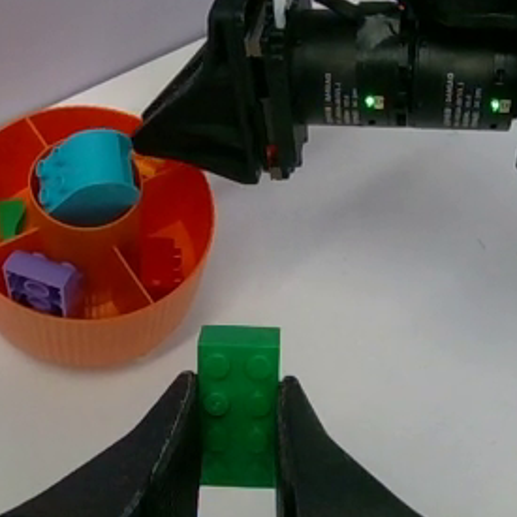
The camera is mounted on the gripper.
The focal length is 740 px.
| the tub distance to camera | 41.5 cm |
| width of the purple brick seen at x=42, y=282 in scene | 4.2 cm |
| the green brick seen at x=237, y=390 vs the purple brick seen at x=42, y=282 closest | the green brick |
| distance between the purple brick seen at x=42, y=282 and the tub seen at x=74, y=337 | 5.0 cm |
